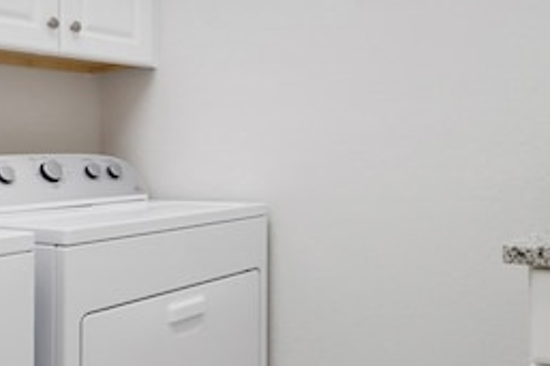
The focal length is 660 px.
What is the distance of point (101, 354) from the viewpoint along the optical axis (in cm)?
149

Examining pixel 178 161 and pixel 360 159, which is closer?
pixel 360 159

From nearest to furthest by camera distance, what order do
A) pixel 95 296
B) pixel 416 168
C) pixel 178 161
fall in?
1. pixel 95 296
2. pixel 416 168
3. pixel 178 161

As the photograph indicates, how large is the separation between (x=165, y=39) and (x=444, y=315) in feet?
4.23

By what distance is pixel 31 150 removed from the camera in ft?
7.50

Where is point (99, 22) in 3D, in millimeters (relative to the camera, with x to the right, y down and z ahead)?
(-537, -497, 2073)

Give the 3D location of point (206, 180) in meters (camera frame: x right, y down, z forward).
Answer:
(-0.22, -0.01, 2.19)

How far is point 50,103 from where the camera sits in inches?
92.4

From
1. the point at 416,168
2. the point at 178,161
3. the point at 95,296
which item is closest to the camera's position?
the point at 95,296

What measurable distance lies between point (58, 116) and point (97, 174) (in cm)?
34

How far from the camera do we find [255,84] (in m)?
2.06

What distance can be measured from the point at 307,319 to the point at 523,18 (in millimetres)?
1045

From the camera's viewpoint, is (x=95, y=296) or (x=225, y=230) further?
(x=225, y=230)

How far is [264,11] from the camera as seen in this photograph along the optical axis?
80.1 inches

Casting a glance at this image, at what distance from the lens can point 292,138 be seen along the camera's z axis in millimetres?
1985

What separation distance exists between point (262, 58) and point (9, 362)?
1.13 metres

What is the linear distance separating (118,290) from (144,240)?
0.13m

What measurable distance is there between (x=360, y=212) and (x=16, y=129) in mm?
1194

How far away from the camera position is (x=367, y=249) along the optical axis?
1.86m

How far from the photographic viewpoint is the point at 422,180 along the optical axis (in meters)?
1.75

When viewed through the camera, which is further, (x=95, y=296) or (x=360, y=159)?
(x=360, y=159)

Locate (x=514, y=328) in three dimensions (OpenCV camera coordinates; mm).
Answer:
(607, 367, 1631)

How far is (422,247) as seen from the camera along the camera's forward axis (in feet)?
5.77
